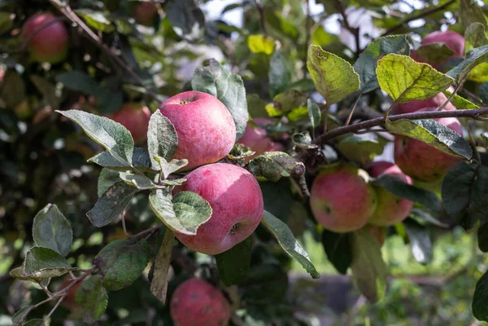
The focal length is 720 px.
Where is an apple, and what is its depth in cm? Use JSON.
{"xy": [224, 206], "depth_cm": 55.6}
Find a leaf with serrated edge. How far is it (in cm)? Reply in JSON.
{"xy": [105, 134], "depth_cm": 55.1}
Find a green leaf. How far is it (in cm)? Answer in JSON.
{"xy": [433, 135], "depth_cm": 56.8}
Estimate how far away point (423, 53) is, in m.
0.76
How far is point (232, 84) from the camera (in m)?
0.68
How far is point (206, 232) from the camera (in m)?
0.55
